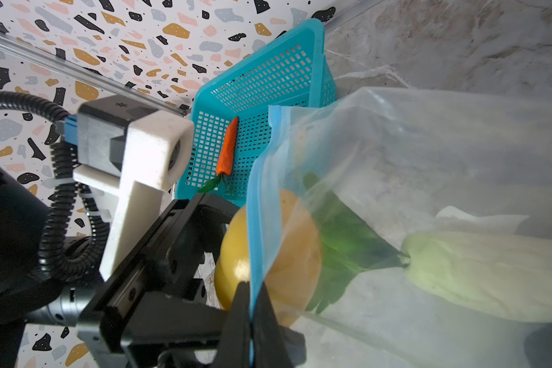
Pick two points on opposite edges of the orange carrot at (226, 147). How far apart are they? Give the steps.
Physical size ≈ 12.3 cm
Endpoints: (223, 173), (230, 121)
Size in pixels = √((230 - 223)² + (173 - 121)²) = 52 px
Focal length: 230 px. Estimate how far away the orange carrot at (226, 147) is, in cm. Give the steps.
Distance from the camera = focal length × physical size / size in pixels = 230 × 12.3 / 52 = 54.4 cm
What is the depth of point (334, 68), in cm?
38.4
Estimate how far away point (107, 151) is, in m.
0.10
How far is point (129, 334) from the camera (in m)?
0.09
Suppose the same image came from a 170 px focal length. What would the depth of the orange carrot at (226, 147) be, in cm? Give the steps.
Distance from the camera = focal length × physical size / size in pixels = 170 × 12.3 / 52 = 40.2 cm
